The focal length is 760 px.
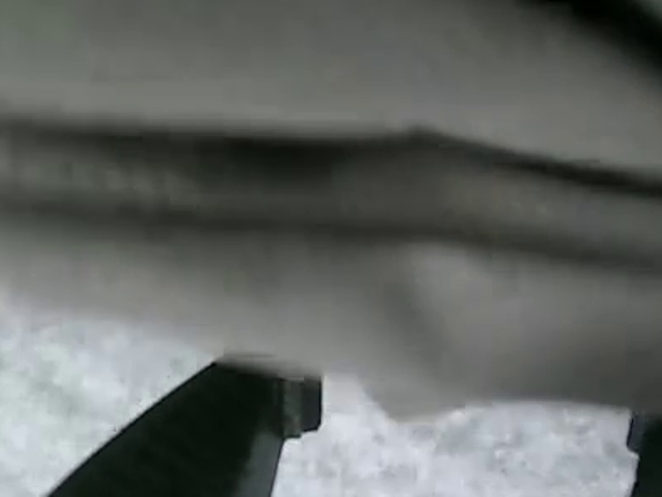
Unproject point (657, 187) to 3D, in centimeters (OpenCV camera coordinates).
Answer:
(4.2, -0.8, 9.5)

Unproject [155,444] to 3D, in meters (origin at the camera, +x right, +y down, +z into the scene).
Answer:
(-0.023, 0.025, 0.101)

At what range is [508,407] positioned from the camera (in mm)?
133

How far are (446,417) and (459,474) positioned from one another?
20 mm

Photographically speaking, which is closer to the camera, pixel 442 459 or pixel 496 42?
pixel 496 42

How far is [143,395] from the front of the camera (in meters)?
0.153

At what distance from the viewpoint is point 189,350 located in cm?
14.0

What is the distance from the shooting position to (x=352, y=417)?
0.145 meters

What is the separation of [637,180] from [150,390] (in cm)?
10.0

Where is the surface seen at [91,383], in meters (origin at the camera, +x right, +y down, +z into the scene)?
(-0.047, 0.026, 0.153)

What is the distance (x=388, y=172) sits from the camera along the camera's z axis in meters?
0.102

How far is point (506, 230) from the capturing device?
0.335ft

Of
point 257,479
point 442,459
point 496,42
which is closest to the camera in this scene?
point 496,42

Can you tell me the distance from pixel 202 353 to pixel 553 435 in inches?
2.57

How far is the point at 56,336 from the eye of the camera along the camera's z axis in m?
0.144

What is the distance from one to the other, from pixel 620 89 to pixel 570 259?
2.5cm

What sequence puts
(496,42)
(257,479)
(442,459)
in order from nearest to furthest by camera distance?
(496,42) → (257,479) → (442,459)

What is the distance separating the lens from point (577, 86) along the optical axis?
0.282 feet

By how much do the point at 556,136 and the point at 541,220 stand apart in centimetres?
1.4

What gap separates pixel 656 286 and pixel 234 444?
6.0 centimetres

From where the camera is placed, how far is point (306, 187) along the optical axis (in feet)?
0.345

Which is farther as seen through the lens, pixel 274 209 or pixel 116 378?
pixel 116 378
